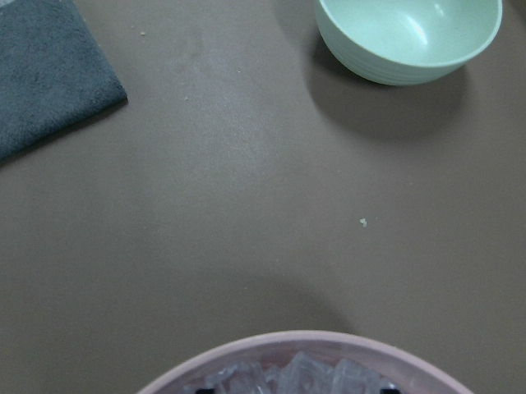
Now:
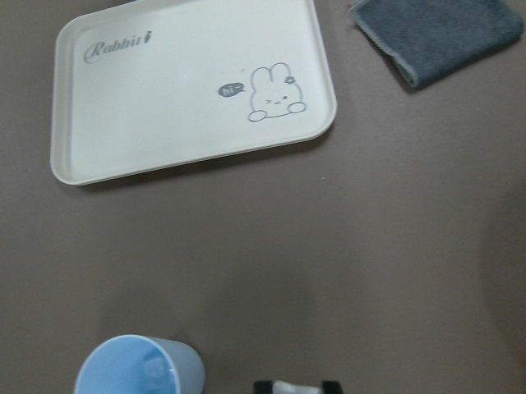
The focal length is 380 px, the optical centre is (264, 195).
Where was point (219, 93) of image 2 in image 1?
out of view
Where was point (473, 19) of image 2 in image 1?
[59, 76]
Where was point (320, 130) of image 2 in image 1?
out of view
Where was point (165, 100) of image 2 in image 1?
out of view
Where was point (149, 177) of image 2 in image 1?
out of view
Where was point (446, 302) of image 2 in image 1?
out of view
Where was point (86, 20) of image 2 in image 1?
out of view
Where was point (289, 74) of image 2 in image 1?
out of view
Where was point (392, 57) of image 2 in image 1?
out of view
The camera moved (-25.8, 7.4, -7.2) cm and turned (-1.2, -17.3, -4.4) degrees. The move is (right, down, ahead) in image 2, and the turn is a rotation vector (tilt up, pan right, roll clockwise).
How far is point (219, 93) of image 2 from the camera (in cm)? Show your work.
Same point in image 1: out of view, so can't triangulate
Depth ~ 40.7 cm
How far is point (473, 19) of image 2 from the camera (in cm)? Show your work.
Same point in image 1: (59, 76)
Lens distortion: small
Corrected for the turn = (59, 76) rotated by (1.2, 17.3, 4.4) degrees = (198, 70)
Parallax in x = 198 - 473 = -275 px
Pixels from centre = 198 - 264 = -66 px
Depth = (focal length * move right - pixels from centre * move ahead) / parallax = (380 * (-25.8) - (-66) * (-7.2)) / (-275) = (-9804 - 475.2) / (-275) = -10279.2 / (-275) = 37.4 cm
